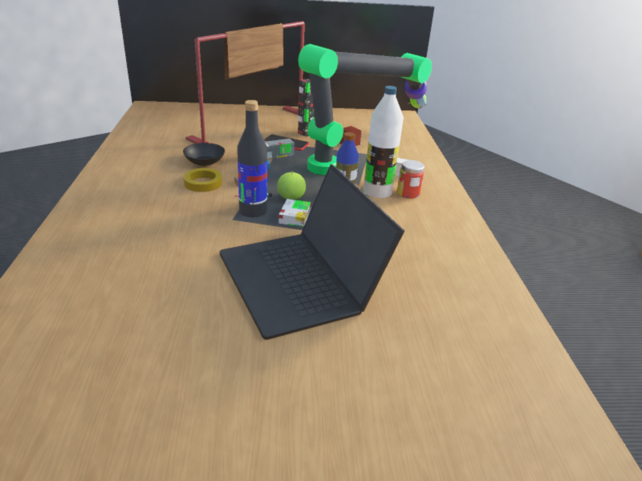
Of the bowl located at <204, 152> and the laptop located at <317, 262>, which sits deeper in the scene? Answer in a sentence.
Of the bowl located at <204, 152> and the laptop located at <317, 262>, the camera is farther from the bowl.
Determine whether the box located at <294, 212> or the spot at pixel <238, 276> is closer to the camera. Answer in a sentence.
From the camera's viewpoint, the closer of the box located at <294, 212> and the spot at pixel <238, 276> is the spot at pixel <238, 276>.
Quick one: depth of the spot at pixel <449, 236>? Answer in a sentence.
The spot at pixel <449, 236> lies at roughly 1.38 m from the camera.
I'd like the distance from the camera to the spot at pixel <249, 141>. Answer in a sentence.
The photo places the spot at pixel <249, 141> at a depth of 1.29 m.
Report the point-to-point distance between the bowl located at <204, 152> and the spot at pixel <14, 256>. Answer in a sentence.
Measured point to point, the bowl located at <204, 152> and the spot at pixel <14, 256> are 1.36 m apart.
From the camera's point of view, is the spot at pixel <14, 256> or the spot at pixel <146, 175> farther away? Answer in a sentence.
Between the spot at pixel <146, 175> and the spot at pixel <14, 256>, the object deeper in the scene is the spot at pixel <14, 256>.
